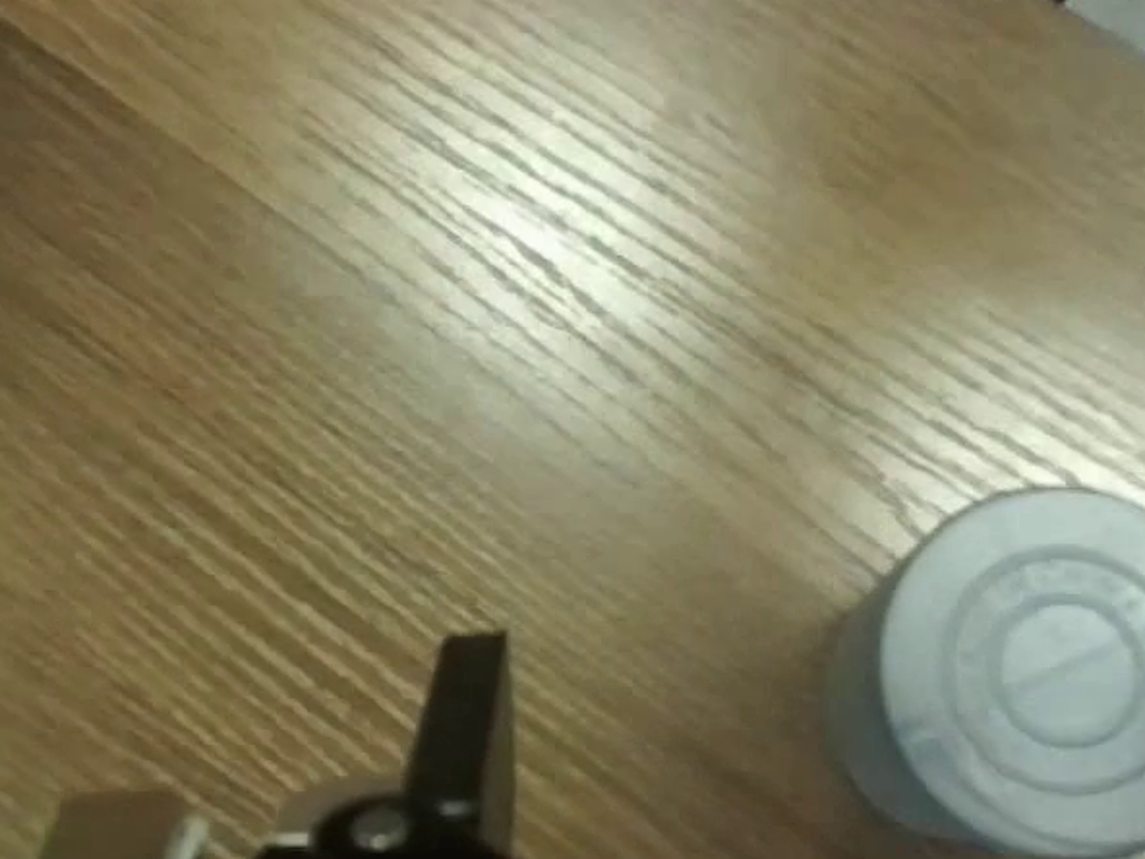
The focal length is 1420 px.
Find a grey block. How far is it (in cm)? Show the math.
Pixel: (1064, 674)
Edge pixels: (1007, 851), (1085, 488)
Span in the image = sqrt((1085 - 1007)^2 + (851 - 488)^2) = 371 px
Physical span: about 4.5 cm
Distance from the camera = focal length * physical span / span in the image = 1420 * 4.5 / 371 = 17.2 cm
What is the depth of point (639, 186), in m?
0.256
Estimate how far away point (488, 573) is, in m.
0.246
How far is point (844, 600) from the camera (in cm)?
24.2
